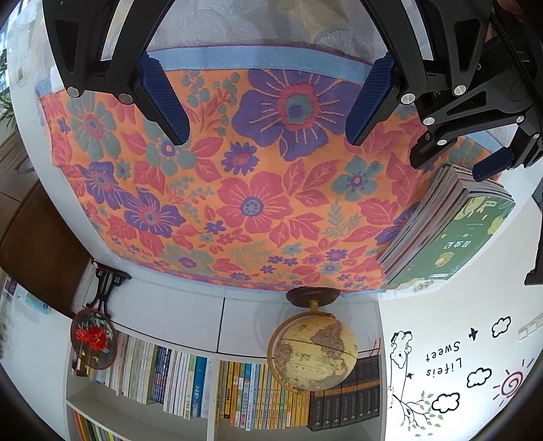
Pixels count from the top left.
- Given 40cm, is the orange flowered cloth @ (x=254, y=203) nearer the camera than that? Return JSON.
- {"result": true}
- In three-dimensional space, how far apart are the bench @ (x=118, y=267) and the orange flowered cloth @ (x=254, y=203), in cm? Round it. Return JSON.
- {"result_cm": 55}
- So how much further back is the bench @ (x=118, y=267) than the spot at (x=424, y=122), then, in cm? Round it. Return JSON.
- {"result_cm": 42}
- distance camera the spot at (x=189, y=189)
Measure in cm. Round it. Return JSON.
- {"result_cm": 25}
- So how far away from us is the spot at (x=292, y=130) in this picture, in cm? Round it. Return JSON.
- {"result_cm": 19}
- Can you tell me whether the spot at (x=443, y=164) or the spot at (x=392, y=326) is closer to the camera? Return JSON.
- {"result": "spot at (x=443, y=164)"}
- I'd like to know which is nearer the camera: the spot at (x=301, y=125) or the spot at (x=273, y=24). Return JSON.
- {"result": "spot at (x=273, y=24)"}
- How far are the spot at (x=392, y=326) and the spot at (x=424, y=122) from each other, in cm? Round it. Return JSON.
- {"result_cm": 246}
